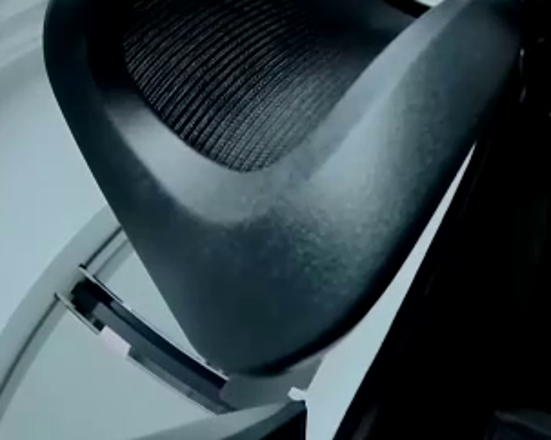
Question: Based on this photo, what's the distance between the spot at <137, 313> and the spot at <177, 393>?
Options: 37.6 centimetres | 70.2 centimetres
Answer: 37.6 centimetres

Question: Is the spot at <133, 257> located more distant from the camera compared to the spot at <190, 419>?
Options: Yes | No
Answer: Yes

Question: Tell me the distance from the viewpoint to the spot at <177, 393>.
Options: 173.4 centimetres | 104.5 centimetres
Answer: 104.5 centimetres

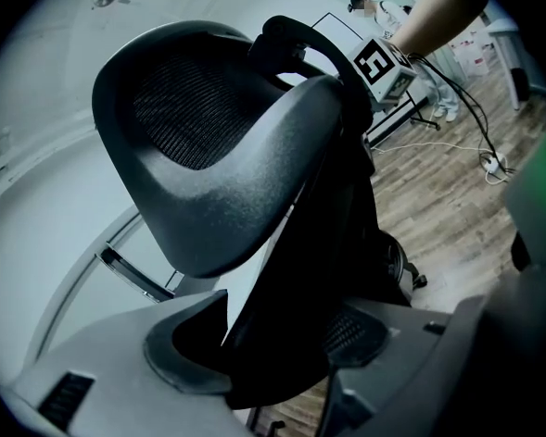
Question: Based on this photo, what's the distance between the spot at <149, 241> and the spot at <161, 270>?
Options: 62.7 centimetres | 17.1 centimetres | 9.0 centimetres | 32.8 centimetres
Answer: 32.8 centimetres

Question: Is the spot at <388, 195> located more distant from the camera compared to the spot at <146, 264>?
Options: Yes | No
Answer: Yes

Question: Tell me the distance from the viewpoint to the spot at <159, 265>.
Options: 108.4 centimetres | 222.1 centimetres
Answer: 108.4 centimetres

